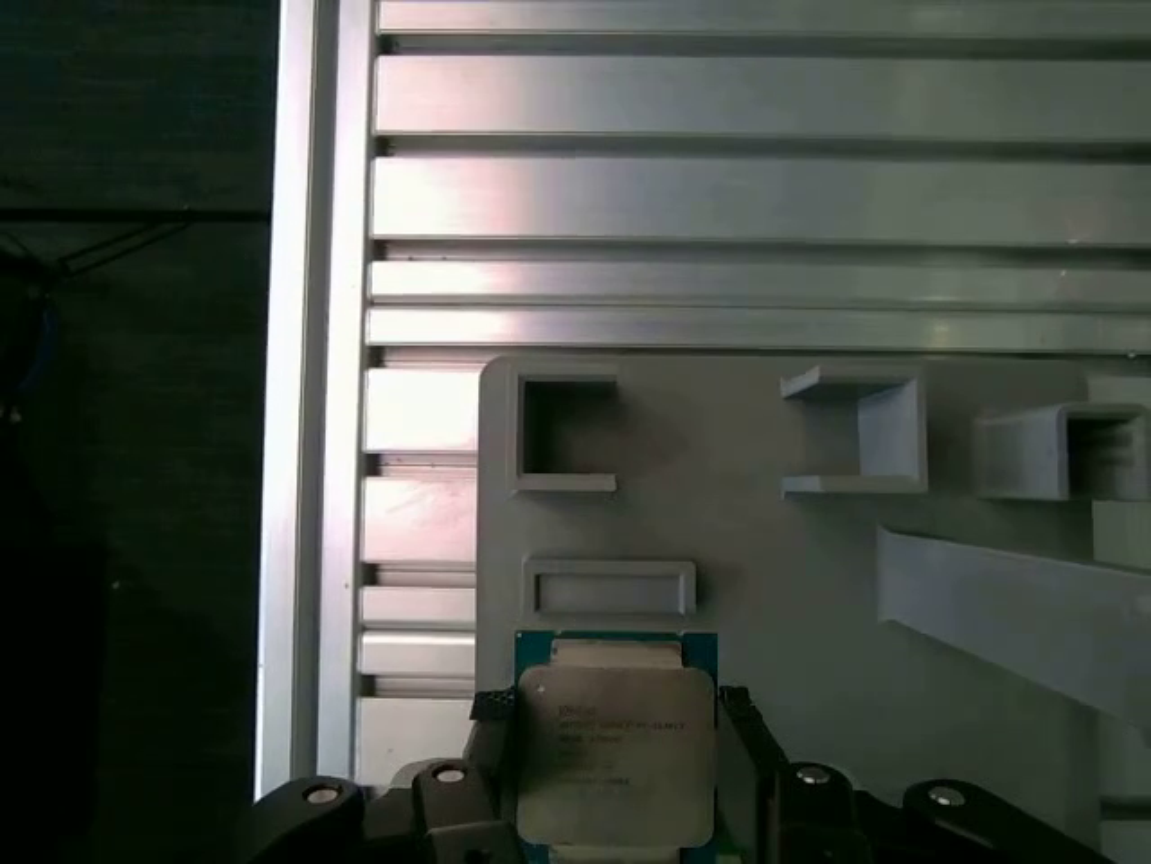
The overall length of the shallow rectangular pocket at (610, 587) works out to 5.6 cm.
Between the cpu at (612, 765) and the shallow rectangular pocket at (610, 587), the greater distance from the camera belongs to the shallow rectangular pocket.
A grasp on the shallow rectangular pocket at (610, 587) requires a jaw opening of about 1.8 cm.
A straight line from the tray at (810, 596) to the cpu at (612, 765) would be 12.5 cm long.
